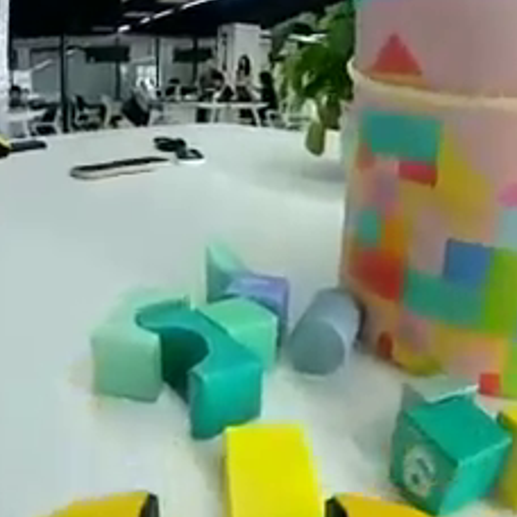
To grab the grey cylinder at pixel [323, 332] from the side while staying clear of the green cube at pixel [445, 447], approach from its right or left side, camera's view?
Left
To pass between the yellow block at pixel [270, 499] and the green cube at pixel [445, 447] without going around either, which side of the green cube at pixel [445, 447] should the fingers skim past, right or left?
Left
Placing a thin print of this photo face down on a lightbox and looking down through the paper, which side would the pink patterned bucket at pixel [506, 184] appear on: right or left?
Left
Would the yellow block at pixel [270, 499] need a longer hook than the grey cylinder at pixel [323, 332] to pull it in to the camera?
No
